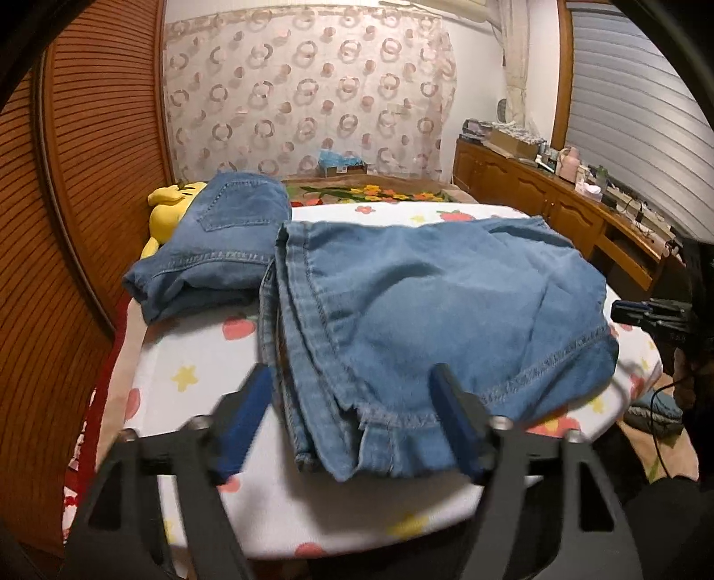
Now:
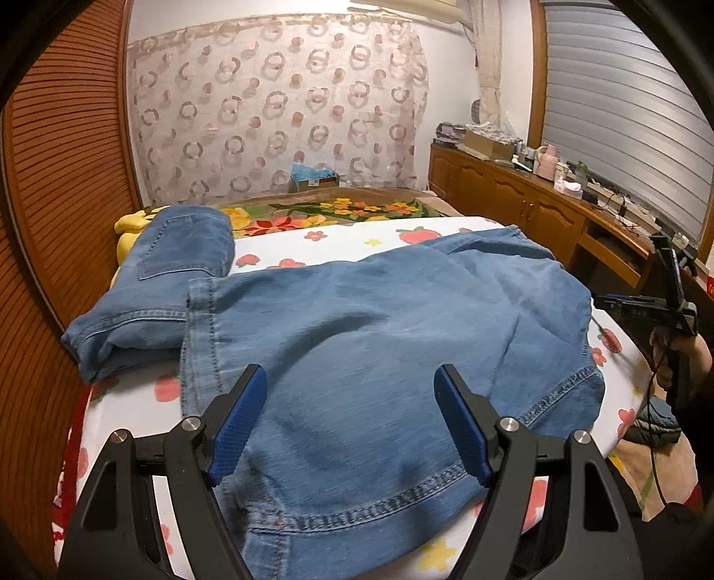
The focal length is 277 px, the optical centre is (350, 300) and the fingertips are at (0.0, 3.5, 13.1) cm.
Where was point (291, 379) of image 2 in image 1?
[378, 307]
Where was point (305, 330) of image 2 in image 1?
[385, 271]
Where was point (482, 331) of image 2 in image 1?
[519, 288]
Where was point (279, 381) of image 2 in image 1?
[367, 307]
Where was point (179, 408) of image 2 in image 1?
[252, 344]
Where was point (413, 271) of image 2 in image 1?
[459, 240]
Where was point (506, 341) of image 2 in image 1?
[539, 298]
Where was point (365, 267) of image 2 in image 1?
[422, 231]
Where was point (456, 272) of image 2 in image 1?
[494, 244]
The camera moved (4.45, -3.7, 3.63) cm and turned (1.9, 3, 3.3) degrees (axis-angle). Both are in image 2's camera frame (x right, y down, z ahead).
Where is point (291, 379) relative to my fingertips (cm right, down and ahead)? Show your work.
Same point in image 1: (378, 307)
Lens distortion: small
With the camera's turn undone = (378, 307) rotated by (-1.9, -3, -3.3) degrees = (364, 315)
Parallax in x = 364 - 291 = 73 px
Pixels from centre = 364 - 350 = 14 px
Depth = (focal length × move right - pixels from centre × move ahead) / parallax = (277 × 4.45 - 14 × 3.63) / 73 = (1232.65 - 50.82) / 73 = 1181.83 / 73 = 16.2 cm
Right of the camera ≈ -3.6 cm
Down from the camera ≈ 4.8 cm
Offset = (right, down, depth) - fingertips = (-3.6, 4.8, 16.2) - (0.0, 3.5, 13.1) = (-3.6, 1.3, 3.1) cm
Would the fingertips close on that exact spot? no
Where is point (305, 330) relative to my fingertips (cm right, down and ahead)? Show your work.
Same point in image 1: (385, 271)
Lens distortion: small
With the camera's turn undone = (385, 271) rotated by (-1.9, -3, -3.3) degrees = (369, 279)
Parallax in x = 369 - 305 = 64 px
Pixels from centre = 369 - 350 = 19 px
Depth = (focal length × move right - pixels from centre × move ahead) / parallax = (277 × 4.45 - 19 × 3.63) / 64 = (1232.65 - 68.97) / 64 = 1163.68 / 64 = 18.2 cm
Right of the camera = (x - centre x) × depth / focal length = (305 - 350) × 18.2 / 277 = -3.0 cm
Down from the camera = (y - centre y) × depth / focal length = (330 - 300) × 18.2 / 277 = 2.0 cm
Offset = (right, down, depth) - fingertips = (-3.0, 2.0, 18.2) - (0.0, 3.5, 13.1) = (-3.0, -1.5, 5.1) cm
Would the fingertips close on that exact spot? no
